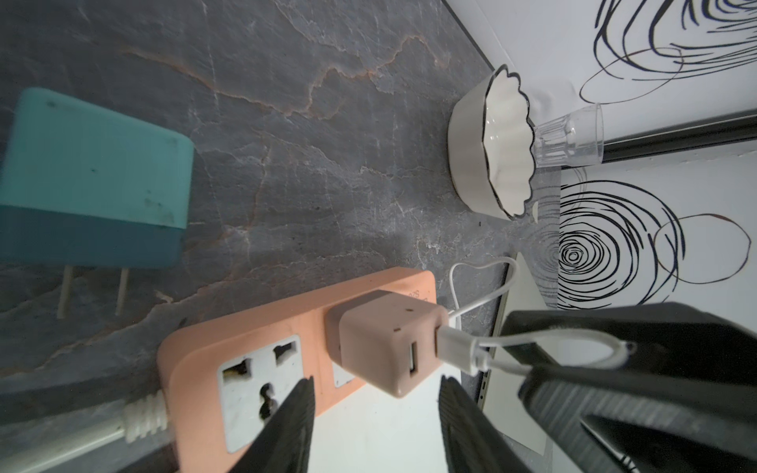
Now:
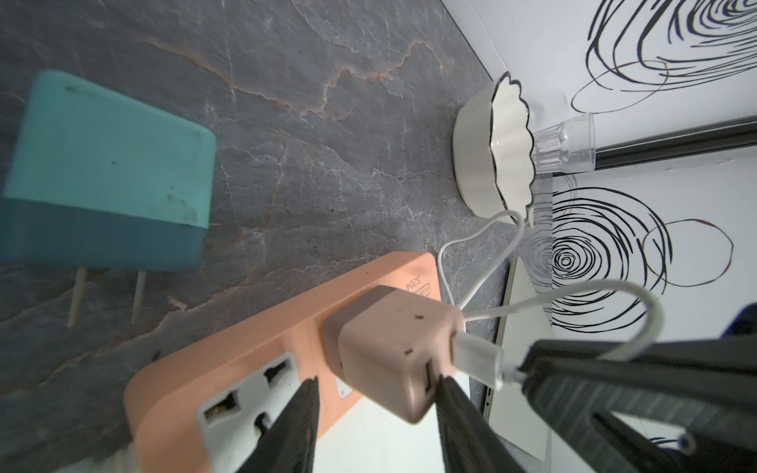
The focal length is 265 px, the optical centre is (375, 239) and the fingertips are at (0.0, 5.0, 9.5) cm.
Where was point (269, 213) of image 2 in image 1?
[253, 211]
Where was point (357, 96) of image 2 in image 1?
[344, 95]
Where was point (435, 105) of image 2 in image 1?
[429, 100]
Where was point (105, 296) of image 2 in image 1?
[95, 290]
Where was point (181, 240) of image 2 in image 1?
[159, 240]
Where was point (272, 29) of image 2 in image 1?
[255, 32]
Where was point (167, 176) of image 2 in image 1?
[144, 181]
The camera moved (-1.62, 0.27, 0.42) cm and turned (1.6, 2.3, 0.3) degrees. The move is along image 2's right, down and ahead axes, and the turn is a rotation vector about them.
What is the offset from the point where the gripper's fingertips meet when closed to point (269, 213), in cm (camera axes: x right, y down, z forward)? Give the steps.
Same point in image 1: (253, 211)
Lens distortion: small
Corrected for the turn = (253, 211) rotated by (-1.6, -2.3, -0.3) degrees = (240, 219)
Shift in x = 240 - 269 = -29 px
Pixels from centre = 240 - 375 = -135 px
Depth = (focal length * move right - pixels from centre * move ahead) / shift = (265 * (-1.62) - (-135) * 0.42) / (-29) = (-429.3 - (-56.7)) / (-29) = -372.6 / (-29) = 12.8 cm
Right of the camera = (x - centre x) * depth / focal length = (269 - 375) * 12.8 / 265 = -5.1 cm
Down from the camera = (y - centre y) * depth / focal length = (213 - 239) * 12.8 / 265 = -1.3 cm
Offset = (right, down, depth) - fingertips = (-5.1, -1.3, 12.8) - (0.0, 5.0, 9.5) = (-5.1, -6.3, 3.3) cm
Between the fingers? no
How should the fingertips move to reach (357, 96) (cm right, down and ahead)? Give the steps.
Same point in image 1: (344, 95)
Lens distortion: small
Corrected for the turn = (344, 95) rotated by (-1.6, -2.3, -0.3) degrees = (333, 104)
Shift in x = 333 - 357 = -24 px
Pixels from centre = 333 - 375 = -42 px
Depth = (focal length * move right - pixels from centre * move ahead) / shift = (265 * (-1.62) - (-42) * 0.42) / (-24) = (-429.3 - (-17.64)) / (-24) = -411.66 / (-24) = 17.2 cm
Right of the camera ~ -1.2 cm
Down from the camera ~ -8.8 cm
Offset = (right, down, depth) - fingertips = (-1.2, -8.8, 17.2) - (0.0, 5.0, 9.5) = (-1.2, -13.8, 7.7) cm
Between the fingers? no
